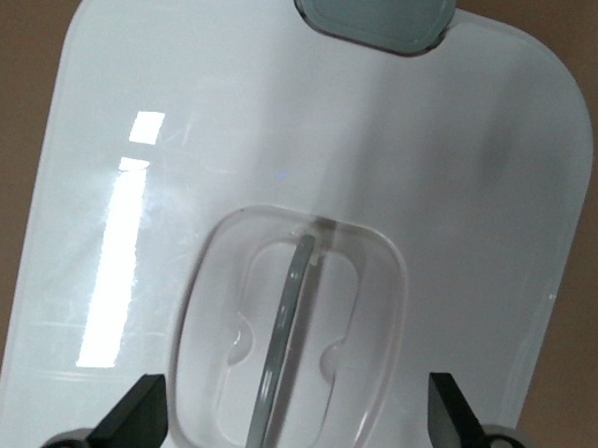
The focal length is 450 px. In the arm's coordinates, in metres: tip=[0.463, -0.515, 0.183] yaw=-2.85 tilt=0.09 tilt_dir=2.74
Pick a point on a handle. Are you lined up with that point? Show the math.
Handle: pixel (281, 328)
Where the gripper would land: (297, 318)
Offset right in the picture ≈ -0.008 m
Offset up in the picture ≈ -0.003 m
Picture right, in the arm's axes = (cos(yaw), sin(yaw)) = (cos(-2.85), sin(-2.85)) = (-0.958, -0.287)
Picture up, in the arm's axes = (-sin(yaw), cos(yaw)) = (0.287, -0.958)
Move = offset right × picture right + offset up × picture up = -0.008 × (-0.958, -0.287) + (-0.003) × (0.287, -0.958) = (0.007, 0.005) m
Goal = tip + move = (0.463, -0.515) + (0.007, 0.005) = (0.470, -0.510) m
Length of the move = √(0.007² + 0.005²) = 0.009 m
Lined up (within 0.02 m)? 0.009 < 0.02, so yes
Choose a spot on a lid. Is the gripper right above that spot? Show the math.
Lid: pixel (184, 106)
Where the gripper would land: (297, 318)
Offset right in the picture ≈ -0.052 m
Offset up in the picture ≈ 0.109 m
Picture right, in the arm's axes = (cos(yaw), sin(yaw)) = (cos(-2.85), sin(-2.85)) = (-0.958, -0.287)
Picture up, in the arm's axes = (-sin(yaw), cos(yaw)) = (0.287, -0.958)
Move = offset right × picture right + offset up × picture up = -0.052 × (-0.958, -0.287) + 0.109 × (0.287, -0.958) = (0.081, -0.089) m
Goal = tip + move = (0.463, -0.515) + (0.081, -0.089) = (0.544, -0.604) m
Length of the move = √(0.081² + (-0.089)²) = 0.120 m
Lined up (within 0.02 m)? 0.120 ≥ 0.02, so no
